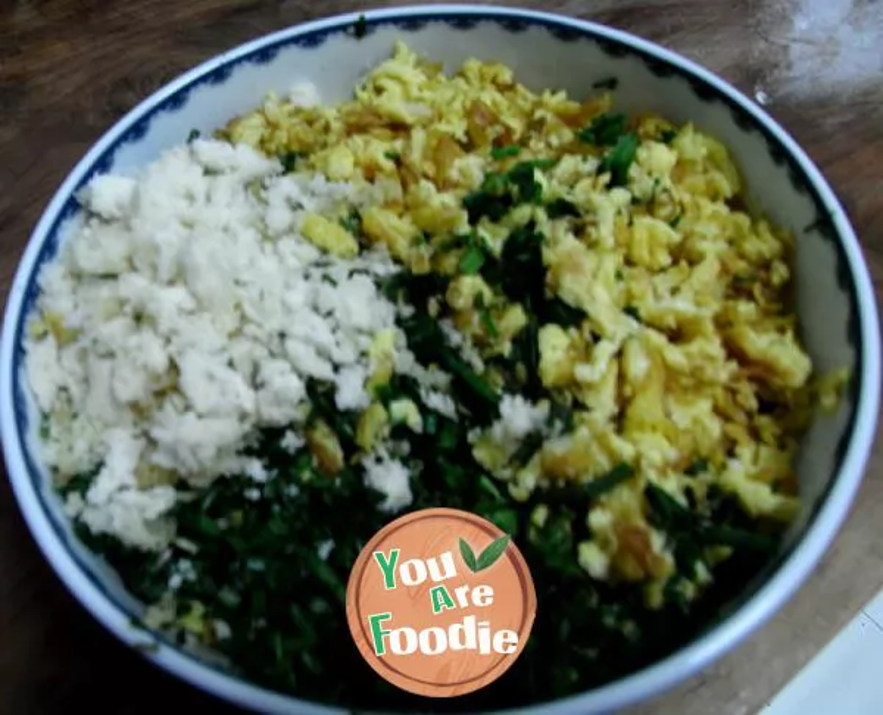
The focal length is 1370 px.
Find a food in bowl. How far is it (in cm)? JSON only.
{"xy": [427, 372], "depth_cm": 34.5}
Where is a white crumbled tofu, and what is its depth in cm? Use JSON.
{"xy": [193, 327], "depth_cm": 34.0}
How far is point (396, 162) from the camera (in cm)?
39.0
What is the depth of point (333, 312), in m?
0.345
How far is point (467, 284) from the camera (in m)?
0.349
